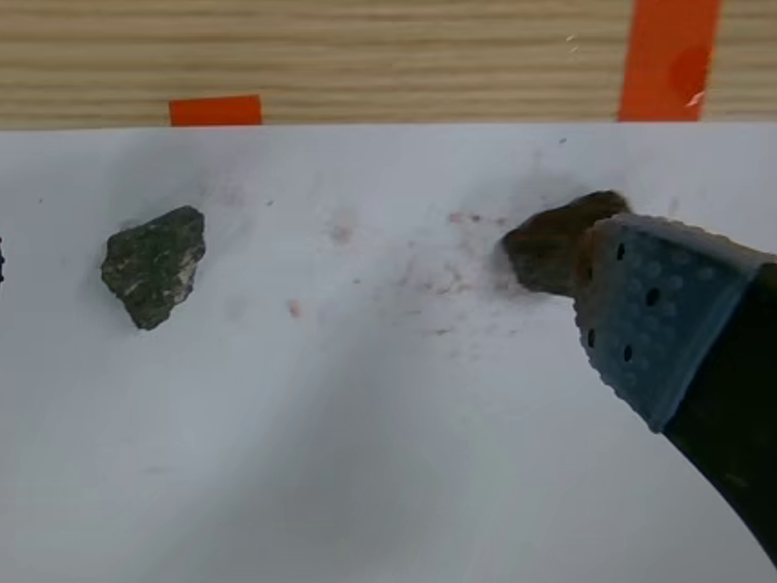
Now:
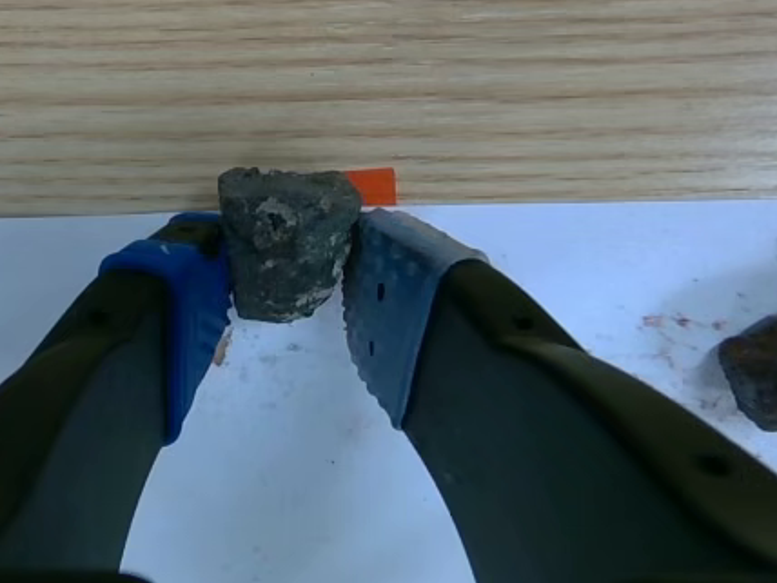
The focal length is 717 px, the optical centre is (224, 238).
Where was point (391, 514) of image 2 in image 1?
[269, 387]
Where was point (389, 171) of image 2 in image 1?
[256, 97]
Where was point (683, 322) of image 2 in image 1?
[476, 219]
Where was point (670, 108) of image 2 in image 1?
[452, 53]
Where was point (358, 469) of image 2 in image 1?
[241, 346]
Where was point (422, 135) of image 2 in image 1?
[278, 70]
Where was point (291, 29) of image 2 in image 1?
out of view
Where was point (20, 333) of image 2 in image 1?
out of view
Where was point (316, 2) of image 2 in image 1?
out of view
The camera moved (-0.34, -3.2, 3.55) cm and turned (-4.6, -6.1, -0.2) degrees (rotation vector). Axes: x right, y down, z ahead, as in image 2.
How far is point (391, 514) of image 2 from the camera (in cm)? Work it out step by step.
Match in image 1: (269, 387)
Lens distortion: small
Corrected for the turn = (269, 387) rotated by (4.6, 6.1, 0.2) degrees = (345, 330)
Parallax in y = 330 − 514 = -184 px
Pixels from centre = 330 − 238 = 92 px
Depth = (focal length × move down − pixels from centre × move ahead) ÷ parallax = (717 × (-3.2) − 92 × 3.55) ÷ (-184) = (-2294.4 − 326.6) ÷ (-184) = -2621 ÷ (-184) = 14.2 cm
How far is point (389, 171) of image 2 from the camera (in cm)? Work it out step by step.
Match in image 1: (256, 97)
Lens distortion: small
Corrected for the turn = (256, 97) rotated by (4.6, 6.1, 0.2) degrees = (335, 34)
Parallax in y = 34 − 171 = -137 px
Pixels from centre = 34 − 238 = -204 px
Depth = (focal length × move down − pixels from centre × move ahead) ÷ parallax = (717 × (-3.2) − (-204) × 3.55) ÷ (-137) = (-2294.4 − (-724.2)) ÷ (-137) = -1570.2 ÷ (-137) = 11.5 cm
